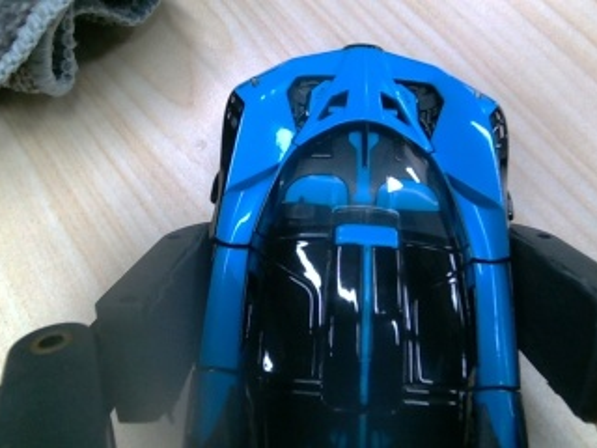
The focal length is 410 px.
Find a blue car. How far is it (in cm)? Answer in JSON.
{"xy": [359, 355], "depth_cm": 6.7}
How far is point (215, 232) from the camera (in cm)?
7.9
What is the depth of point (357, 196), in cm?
7.7
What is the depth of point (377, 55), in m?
0.09
